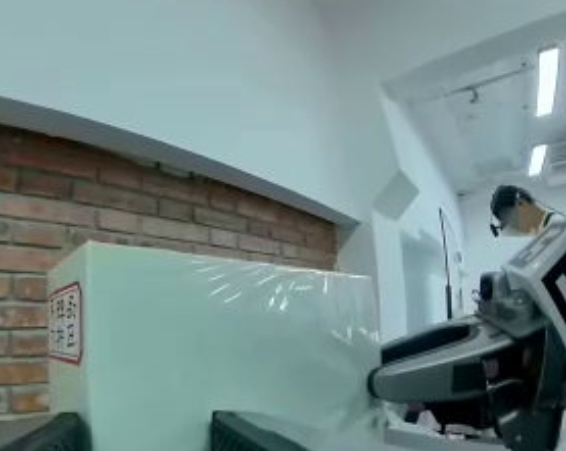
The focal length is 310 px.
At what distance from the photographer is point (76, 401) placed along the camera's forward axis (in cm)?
8.0

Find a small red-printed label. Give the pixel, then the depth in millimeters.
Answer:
(66, 323), 88 millimeters

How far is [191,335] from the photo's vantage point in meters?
0.111

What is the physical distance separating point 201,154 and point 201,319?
0.699 m

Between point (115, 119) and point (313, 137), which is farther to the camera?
point (313, 137)

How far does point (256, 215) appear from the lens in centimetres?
112.1

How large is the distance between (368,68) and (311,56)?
347mm

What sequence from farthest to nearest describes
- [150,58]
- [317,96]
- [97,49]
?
1. [317,96]
2. [150,58]
3. [97,49]

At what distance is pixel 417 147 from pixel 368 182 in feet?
5.214

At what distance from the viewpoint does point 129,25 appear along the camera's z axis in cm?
65.9

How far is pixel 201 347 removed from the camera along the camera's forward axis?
113mm

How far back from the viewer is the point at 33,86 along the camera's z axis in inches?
16.79

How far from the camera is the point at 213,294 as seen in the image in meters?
0.123

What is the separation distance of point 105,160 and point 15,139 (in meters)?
0.225

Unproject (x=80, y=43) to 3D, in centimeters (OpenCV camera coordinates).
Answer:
(-39.4, -42.1, 53.0)

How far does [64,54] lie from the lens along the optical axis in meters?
0.494

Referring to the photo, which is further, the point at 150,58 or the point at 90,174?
the point at 150,58

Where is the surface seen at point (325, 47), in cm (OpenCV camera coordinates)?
(31.2, -104.4, 185.6)
